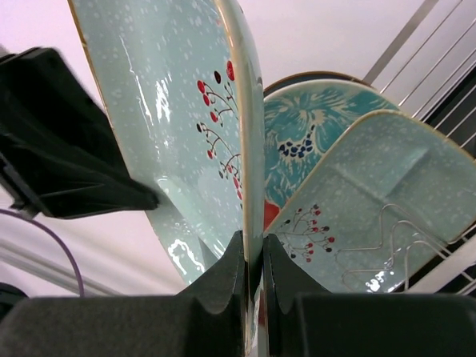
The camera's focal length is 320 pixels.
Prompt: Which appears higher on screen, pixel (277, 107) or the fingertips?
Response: In the photo, pixel (277, 107) appears higher than the fingertips.

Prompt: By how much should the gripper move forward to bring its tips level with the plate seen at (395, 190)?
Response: Estimated 9.9cm.

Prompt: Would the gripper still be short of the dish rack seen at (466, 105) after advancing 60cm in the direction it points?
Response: Nope

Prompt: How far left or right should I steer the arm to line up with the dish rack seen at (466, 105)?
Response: 26.0cm right.

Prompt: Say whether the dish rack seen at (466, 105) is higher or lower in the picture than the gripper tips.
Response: In the picture, the dish rack seen at (466, 105) appears higher than the gripper tips.

